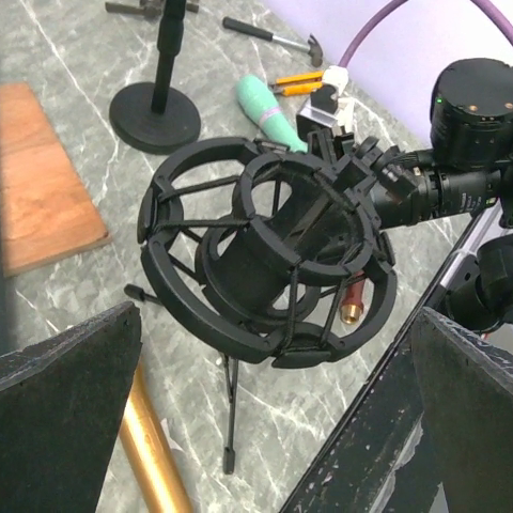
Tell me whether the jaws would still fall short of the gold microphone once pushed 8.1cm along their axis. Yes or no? No.
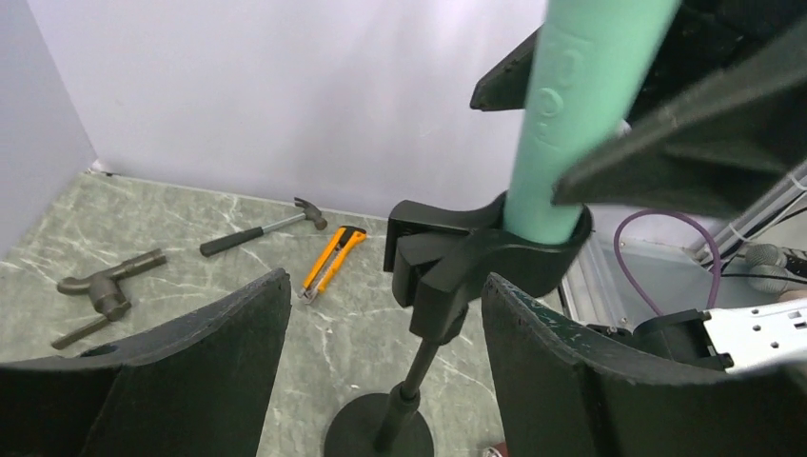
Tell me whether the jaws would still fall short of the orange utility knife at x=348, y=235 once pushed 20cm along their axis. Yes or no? Yes.
